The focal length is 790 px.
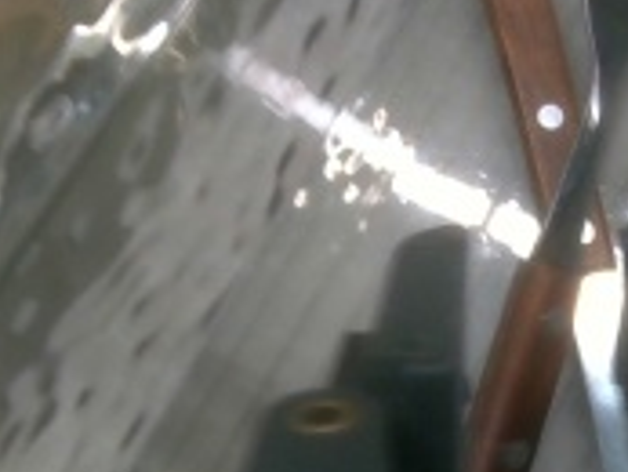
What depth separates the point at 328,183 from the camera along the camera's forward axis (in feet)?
0.637

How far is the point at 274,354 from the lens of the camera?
0.620 feet

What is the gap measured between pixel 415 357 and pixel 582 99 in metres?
0.126

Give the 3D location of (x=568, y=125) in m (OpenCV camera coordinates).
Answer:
(0.056, -0.025, 0.169)

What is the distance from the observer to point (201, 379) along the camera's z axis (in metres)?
0.192

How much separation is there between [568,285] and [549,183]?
0.074 feet

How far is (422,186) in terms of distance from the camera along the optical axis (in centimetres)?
18.8

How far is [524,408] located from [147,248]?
0.080 metres

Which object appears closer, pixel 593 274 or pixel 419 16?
pixel 593 274

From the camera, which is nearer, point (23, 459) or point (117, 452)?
point (23, 459)

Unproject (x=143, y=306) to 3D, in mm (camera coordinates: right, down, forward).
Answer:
(-32, 14, 161)

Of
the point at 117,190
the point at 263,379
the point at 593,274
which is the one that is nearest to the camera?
the point at 117,190

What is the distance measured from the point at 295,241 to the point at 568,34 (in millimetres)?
84

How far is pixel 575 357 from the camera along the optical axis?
0.545 ft

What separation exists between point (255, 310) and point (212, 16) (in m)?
0.079

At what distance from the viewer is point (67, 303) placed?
0.458 feet

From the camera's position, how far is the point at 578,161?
16.7 cm

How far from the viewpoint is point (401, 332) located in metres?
0.083

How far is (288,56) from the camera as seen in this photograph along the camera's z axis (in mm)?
160

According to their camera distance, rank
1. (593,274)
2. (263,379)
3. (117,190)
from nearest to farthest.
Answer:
(117,190), (593,274), (263,379)

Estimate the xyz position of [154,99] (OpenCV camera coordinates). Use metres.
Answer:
(-0.024, -0.022, 0.132)

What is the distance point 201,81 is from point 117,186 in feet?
0.074

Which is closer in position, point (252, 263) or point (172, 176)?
point (172, 176)
